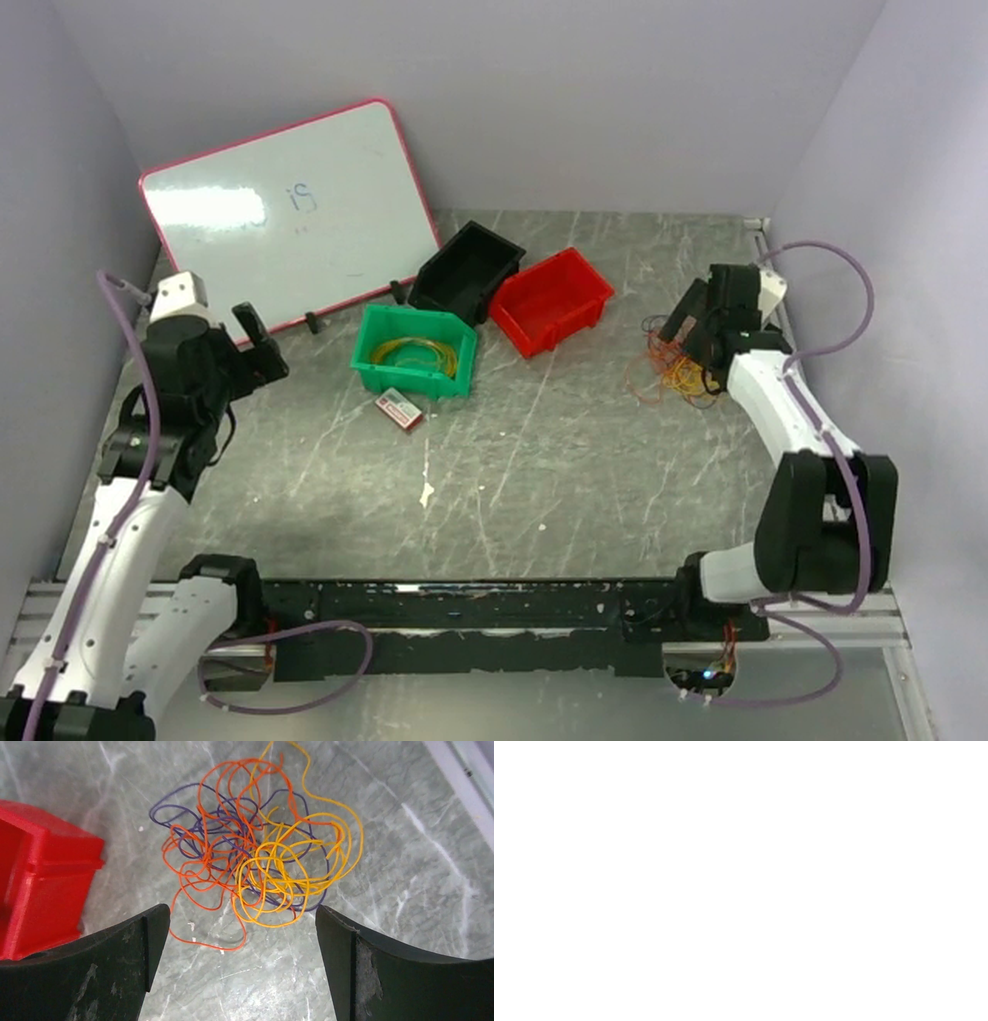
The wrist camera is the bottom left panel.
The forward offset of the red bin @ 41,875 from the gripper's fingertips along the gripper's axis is 2.1 inches.
